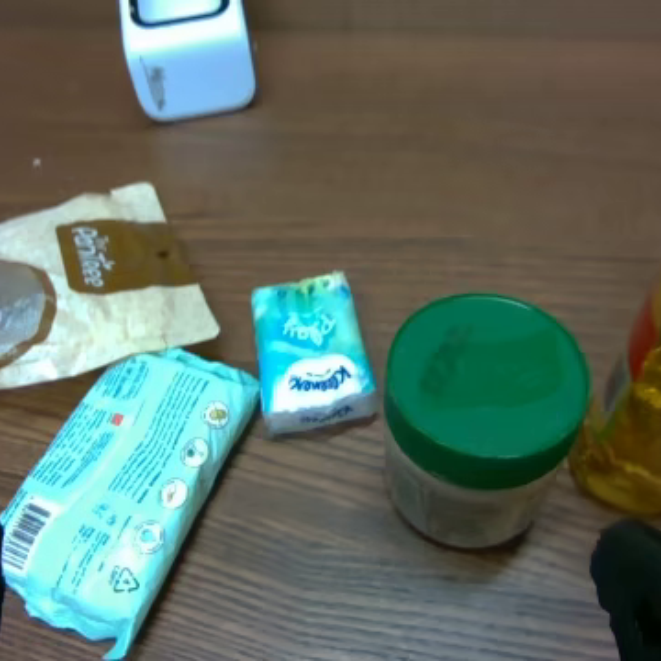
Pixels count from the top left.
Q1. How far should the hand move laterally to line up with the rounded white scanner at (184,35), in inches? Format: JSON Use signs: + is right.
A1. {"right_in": -3.7}

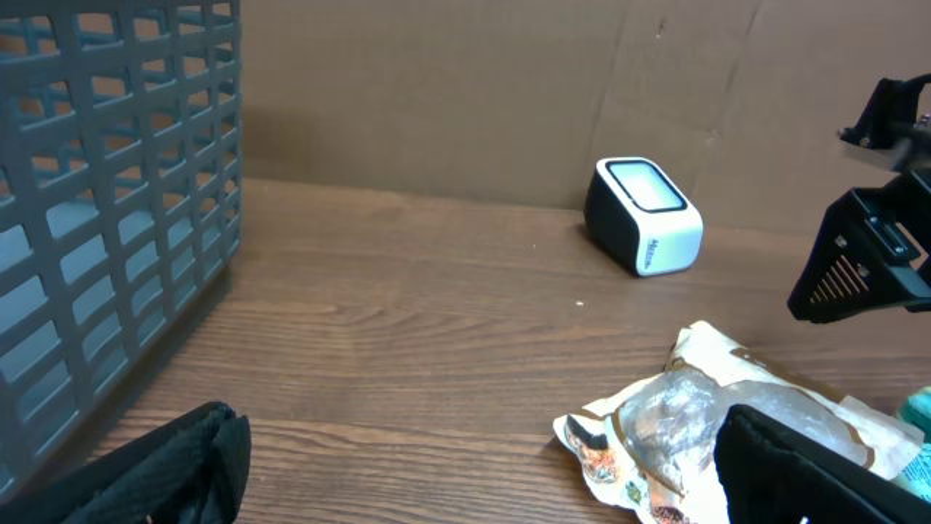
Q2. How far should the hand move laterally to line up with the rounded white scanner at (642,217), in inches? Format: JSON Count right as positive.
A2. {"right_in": 6.9}

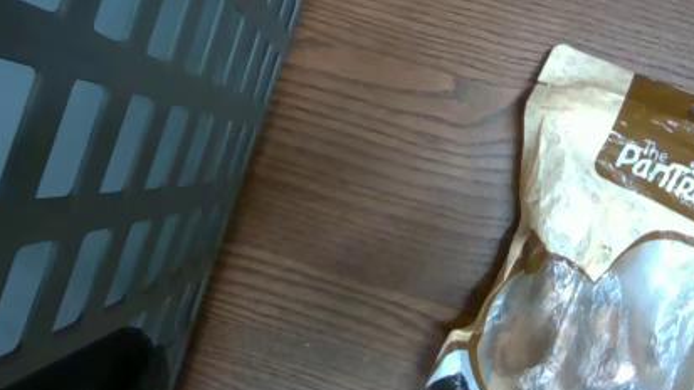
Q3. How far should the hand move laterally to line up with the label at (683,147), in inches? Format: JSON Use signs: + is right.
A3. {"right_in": 5.0}

